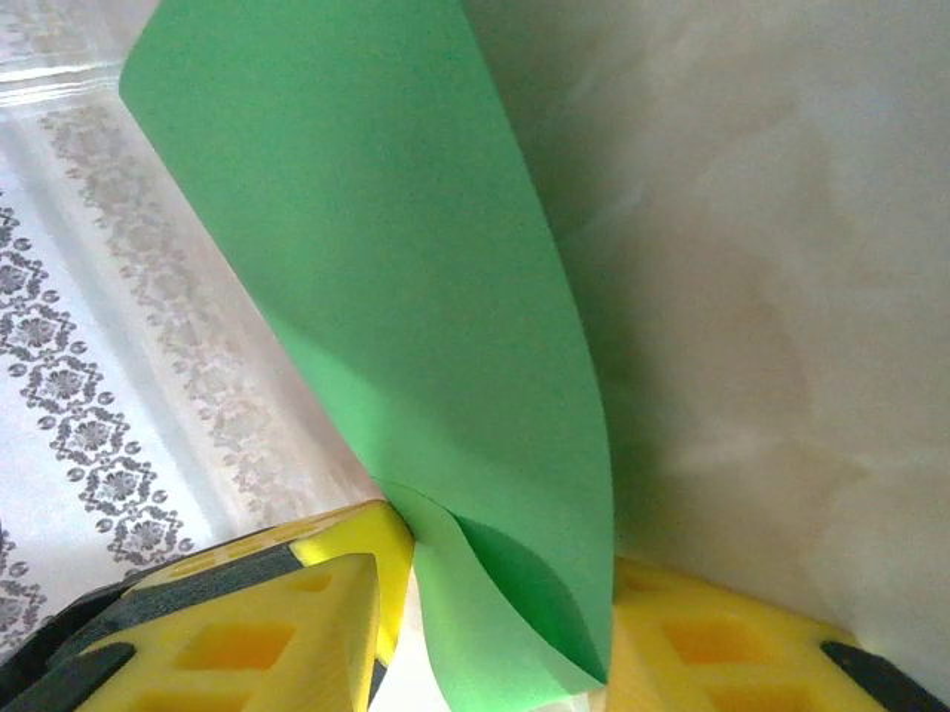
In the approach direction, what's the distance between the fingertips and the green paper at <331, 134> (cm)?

1.6 centimetres forward.

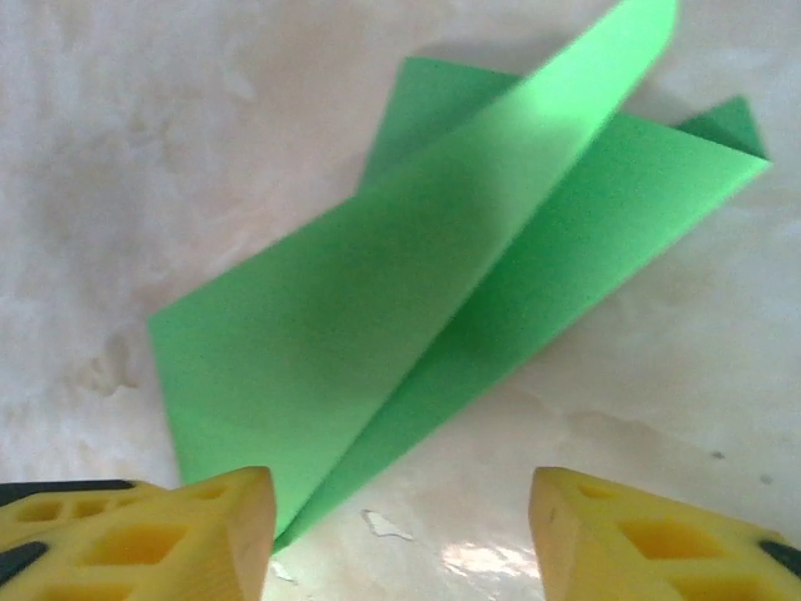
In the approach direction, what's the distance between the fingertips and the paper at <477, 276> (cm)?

3.6 centimetres forward.

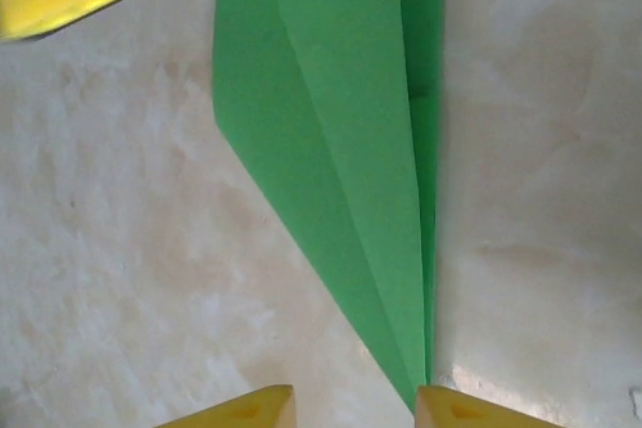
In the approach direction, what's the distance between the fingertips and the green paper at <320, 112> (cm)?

9.6 centimetres forward.

